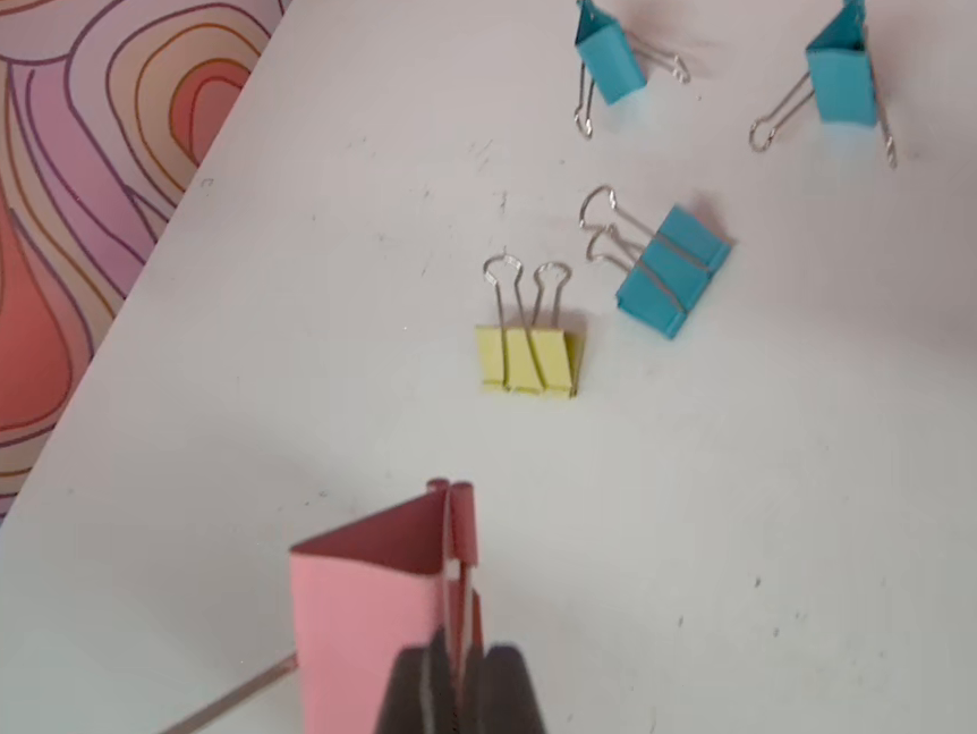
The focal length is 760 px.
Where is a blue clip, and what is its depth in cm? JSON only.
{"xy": [681, 256], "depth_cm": 36.7}
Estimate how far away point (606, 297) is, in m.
0.393
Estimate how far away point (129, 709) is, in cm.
43.0
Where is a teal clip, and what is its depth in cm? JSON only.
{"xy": [613, 53], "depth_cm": 42.1}
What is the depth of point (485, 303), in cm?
43.2
